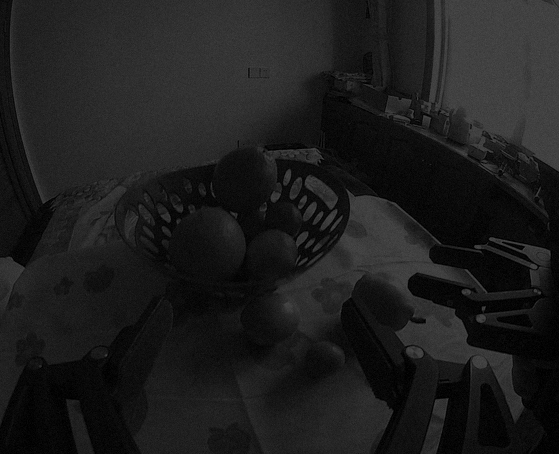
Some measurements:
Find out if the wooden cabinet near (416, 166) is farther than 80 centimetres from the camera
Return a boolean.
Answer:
True
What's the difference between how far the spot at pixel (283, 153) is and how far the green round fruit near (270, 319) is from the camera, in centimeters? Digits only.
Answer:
109
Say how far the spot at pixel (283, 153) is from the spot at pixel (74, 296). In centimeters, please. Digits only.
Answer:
120
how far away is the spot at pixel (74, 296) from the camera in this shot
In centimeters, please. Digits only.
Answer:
23
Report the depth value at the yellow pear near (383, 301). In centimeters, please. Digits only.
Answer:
22
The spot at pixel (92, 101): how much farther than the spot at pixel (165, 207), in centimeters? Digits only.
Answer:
96
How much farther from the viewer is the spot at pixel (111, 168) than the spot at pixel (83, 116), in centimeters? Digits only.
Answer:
33
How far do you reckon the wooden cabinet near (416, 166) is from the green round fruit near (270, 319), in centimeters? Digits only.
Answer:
146
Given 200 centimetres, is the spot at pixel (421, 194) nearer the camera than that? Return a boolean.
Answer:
True
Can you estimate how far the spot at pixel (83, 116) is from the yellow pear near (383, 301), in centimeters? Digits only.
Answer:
204
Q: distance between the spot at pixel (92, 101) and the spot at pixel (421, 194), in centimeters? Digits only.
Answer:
227
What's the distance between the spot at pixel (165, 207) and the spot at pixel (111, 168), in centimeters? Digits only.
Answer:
181
